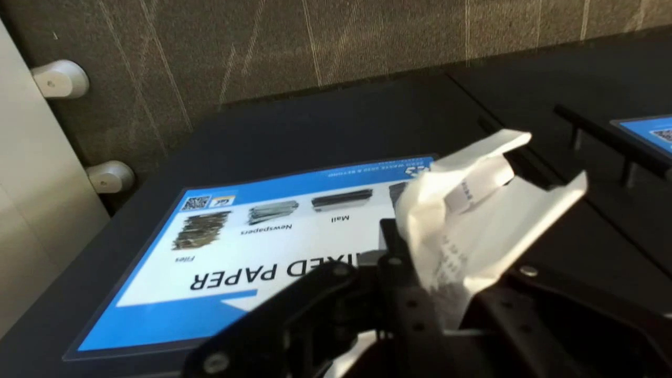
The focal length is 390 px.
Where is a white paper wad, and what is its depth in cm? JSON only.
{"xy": [472, 218], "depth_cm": 13.4}
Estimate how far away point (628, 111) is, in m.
0.45
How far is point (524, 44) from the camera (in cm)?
74.6
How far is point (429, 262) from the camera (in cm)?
12.8
